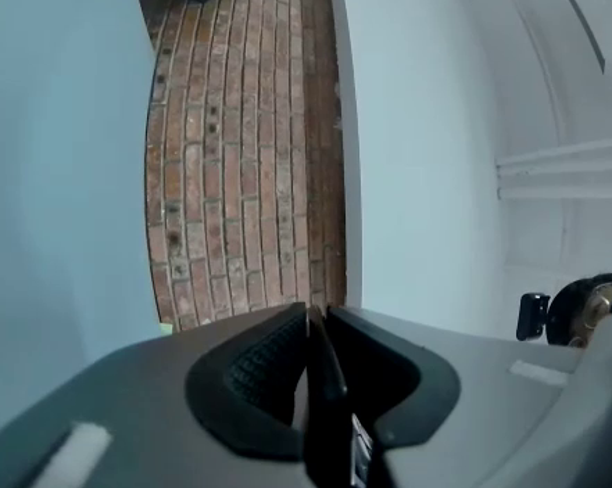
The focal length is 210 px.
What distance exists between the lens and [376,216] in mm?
727

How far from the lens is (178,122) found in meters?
0.529

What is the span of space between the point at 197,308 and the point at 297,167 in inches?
23.50

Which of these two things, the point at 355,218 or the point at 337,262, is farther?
the point at 337,262

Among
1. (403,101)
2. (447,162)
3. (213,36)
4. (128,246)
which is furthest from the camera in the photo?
(447,162)

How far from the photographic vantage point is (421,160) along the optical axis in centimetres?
78.6

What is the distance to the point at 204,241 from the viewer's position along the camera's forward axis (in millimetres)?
638

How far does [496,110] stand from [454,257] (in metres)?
1.371

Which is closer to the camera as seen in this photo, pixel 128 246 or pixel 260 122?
pixel 128 246

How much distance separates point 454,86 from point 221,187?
1372 mm

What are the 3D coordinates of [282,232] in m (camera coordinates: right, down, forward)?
(-0.083, -0.041, 0.739)

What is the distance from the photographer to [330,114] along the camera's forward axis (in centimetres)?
72.7

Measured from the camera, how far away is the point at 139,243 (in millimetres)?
511

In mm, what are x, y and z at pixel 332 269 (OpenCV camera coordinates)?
(105, 105, 851)

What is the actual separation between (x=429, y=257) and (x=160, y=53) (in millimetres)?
1353

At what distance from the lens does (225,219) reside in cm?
65.2

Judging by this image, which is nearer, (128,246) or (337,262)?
(128,246)

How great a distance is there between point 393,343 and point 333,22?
46.53 inches

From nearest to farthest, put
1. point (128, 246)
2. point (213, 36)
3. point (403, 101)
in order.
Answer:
1. point (128, 246)
2. point (213, 36)
3. point (403, 101)

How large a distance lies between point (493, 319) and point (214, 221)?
7.585 feet

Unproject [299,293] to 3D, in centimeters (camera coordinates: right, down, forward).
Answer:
(-2.7, 18.9, 80.8)

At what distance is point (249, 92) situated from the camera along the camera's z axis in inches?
23.31

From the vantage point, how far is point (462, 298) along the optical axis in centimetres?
113.4
